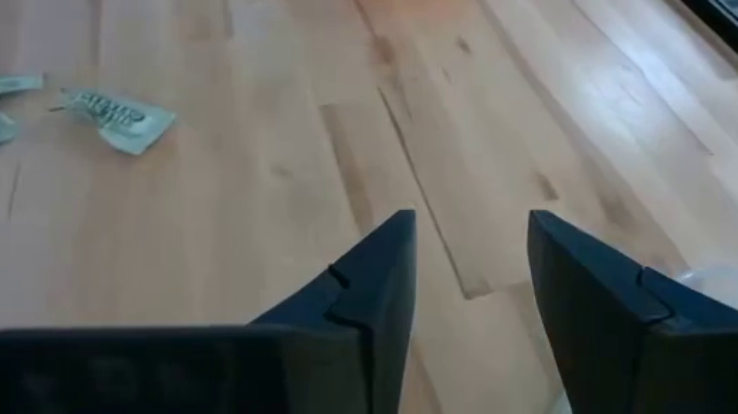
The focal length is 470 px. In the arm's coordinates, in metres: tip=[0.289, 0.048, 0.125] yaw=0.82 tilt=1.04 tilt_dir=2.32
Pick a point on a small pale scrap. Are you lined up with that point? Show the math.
Small pale scrap: at (134, 122)
Going straight down, the gripper lands at: (425, 381)
Gap right in the image ≈ -0.178 m
Gap up in the image ≈ 0.132 m
Image right, in the arm's axes = (cos(yaw), sin(yaw)) = (cos(0.82), sin(0.82)) = (0.682, 0.731)
Image up, in the arm's axes = (-sin(yaw), cos(yaw)) = (-0.731, 0.682)
Move = gap right · image right + gap up · image up = -0.178 · (0.682, 0.731) + 0.132 · (-0.731, 0.682) = (-0.218, -0.040) m
Goal = tip + move = (0.289, 0.048) + (-0.218, -0.040) = (0.071, 0.008) m
Distance to move = √((-0.218)² + (-0.040)²) = 0.222 m
Lined up (within 0.02 m)? 0.222 ≥ 0.02, so no
